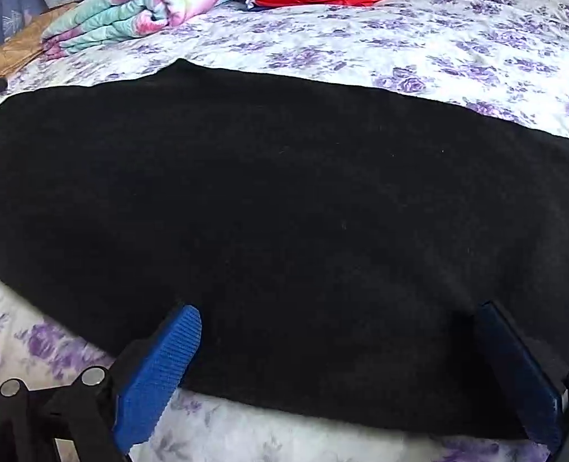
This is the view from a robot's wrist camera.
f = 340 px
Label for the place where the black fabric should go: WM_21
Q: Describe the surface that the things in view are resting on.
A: They are resting on a white sheet with a purple floral print.
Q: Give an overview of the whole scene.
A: A wide black cloth item lies across a white sheet printed with purple flowers, with the two blue-padded fingers of a gripper at the lower edges of the view. Behind it are a folded pastel-coloured textile in pink and turquoise at the upper left and part of something red at the top.
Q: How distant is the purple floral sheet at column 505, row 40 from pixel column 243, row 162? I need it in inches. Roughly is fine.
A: Approx. 16 inches.
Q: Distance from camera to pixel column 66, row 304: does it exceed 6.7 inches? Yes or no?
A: No.
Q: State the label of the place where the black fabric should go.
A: The black fabric should go to the place labelled WM_21.
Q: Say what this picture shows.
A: A large piece of black fabric lies spread out in front of a gripper with blue pads on its fingers.
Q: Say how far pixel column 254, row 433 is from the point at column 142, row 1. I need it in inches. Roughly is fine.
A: Approx. 25 inches.
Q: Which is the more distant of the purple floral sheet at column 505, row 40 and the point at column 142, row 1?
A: The point at column 142, row 1.
